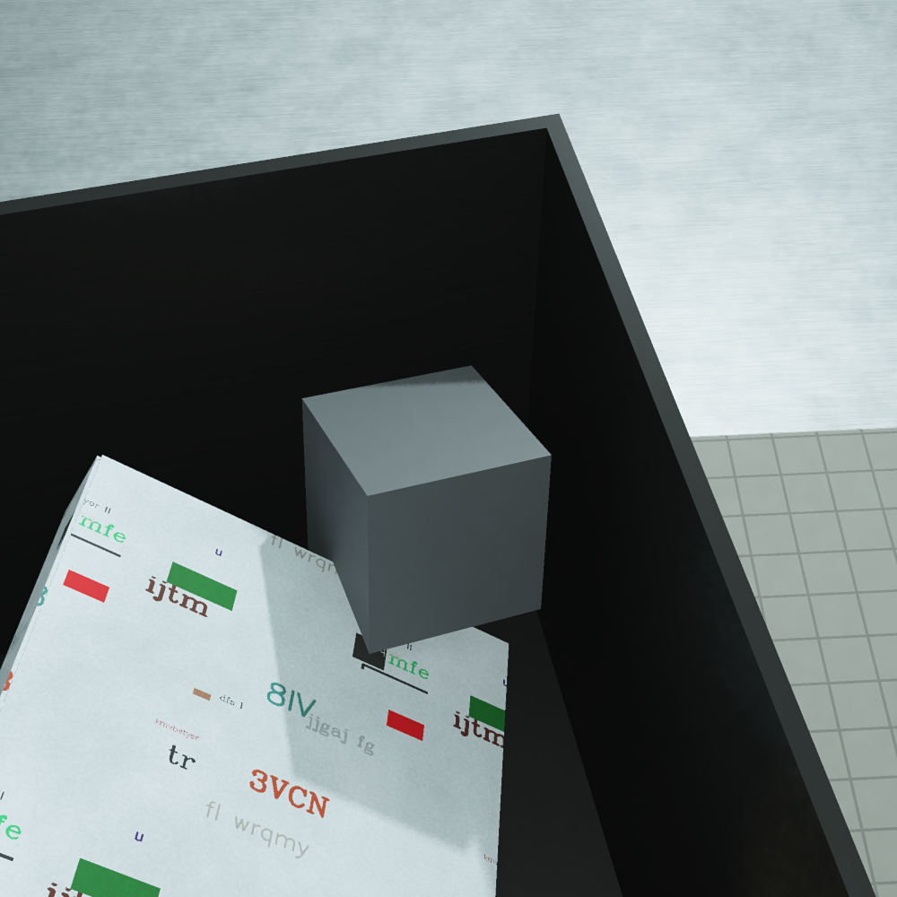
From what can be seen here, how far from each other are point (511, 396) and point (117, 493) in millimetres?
170

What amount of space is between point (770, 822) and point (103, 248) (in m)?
0.226

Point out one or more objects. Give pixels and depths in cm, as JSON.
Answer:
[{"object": "block", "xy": [426, 504], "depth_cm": 34.4}]

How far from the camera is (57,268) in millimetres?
394

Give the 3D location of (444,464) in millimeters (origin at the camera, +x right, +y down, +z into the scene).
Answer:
(-1, 4, 347)

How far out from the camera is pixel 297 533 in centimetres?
52.3

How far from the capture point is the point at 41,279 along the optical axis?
396 millimetres

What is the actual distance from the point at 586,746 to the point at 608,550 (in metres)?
0.117

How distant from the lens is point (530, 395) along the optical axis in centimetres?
48.6

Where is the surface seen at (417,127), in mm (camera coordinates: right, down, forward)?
(-35, -364, 1647)

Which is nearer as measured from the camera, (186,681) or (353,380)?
(186,681)

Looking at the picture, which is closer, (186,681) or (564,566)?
(186,681)

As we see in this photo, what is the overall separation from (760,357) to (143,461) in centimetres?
106.3

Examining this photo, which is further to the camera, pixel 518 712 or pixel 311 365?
pixel 518 712

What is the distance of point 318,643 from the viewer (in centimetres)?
35.4

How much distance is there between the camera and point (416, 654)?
0.370m

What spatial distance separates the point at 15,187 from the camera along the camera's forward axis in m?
1.593

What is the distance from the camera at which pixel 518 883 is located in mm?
491
